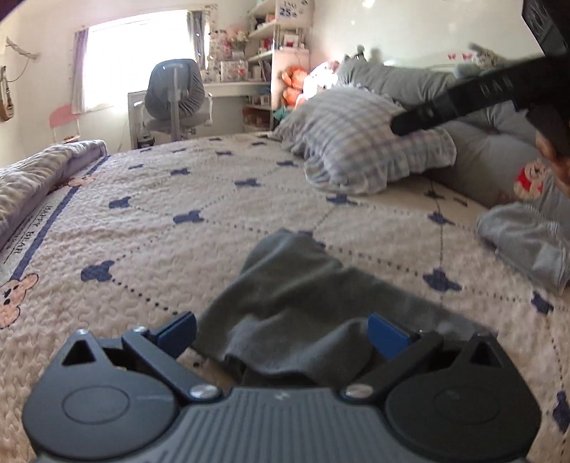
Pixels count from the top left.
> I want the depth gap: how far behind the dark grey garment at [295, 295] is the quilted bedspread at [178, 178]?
40.4 centimeters.
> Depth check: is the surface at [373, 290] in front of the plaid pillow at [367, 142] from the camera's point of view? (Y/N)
Y.
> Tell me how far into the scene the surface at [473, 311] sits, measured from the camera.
29.5 centimeters.
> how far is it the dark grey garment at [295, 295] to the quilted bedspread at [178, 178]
55.7 centimeters.
